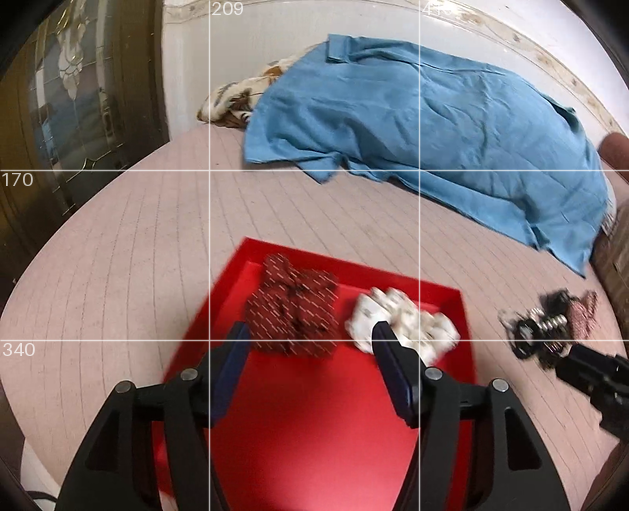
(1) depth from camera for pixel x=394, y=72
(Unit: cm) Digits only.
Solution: 42.7
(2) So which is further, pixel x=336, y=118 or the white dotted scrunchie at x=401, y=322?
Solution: pixel x=336, y=118
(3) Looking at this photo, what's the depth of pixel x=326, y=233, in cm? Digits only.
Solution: 31.0
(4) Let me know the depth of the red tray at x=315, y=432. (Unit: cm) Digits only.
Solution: 14.5
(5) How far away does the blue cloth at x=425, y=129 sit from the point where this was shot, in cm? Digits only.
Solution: 37.6
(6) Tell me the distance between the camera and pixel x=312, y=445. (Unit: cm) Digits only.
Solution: 13.8
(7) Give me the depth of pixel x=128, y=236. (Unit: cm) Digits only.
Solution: 26.8
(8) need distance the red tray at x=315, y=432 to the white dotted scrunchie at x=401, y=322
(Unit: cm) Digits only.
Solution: 11.5
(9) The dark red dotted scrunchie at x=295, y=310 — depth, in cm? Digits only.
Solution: 19.2
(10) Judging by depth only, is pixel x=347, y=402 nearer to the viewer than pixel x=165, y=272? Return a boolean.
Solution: True
